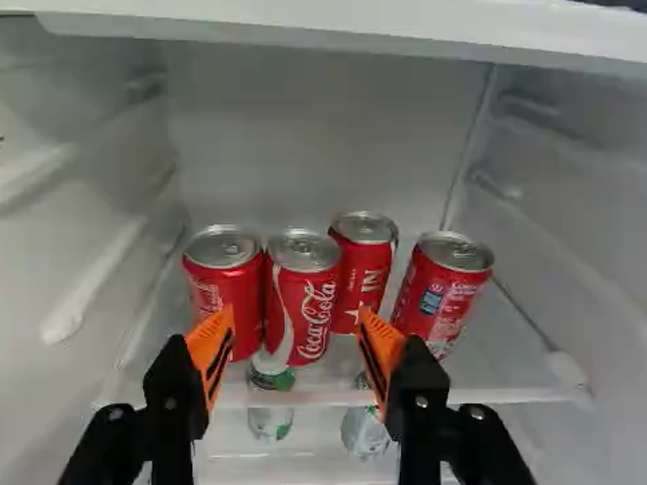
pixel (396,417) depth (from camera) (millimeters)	127
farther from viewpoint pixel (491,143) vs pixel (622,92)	pixel (491,143)
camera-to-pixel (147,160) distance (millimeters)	298
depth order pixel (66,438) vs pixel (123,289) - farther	pixel (123,289)
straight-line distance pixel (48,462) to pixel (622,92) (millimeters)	467
